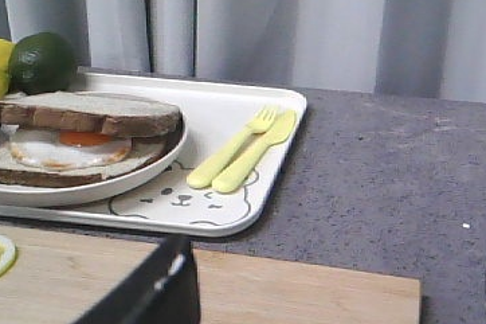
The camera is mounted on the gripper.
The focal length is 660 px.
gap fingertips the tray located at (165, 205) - 44.5 cm
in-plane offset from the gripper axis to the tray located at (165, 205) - 14.3 cm to the left, 20.0 cm down
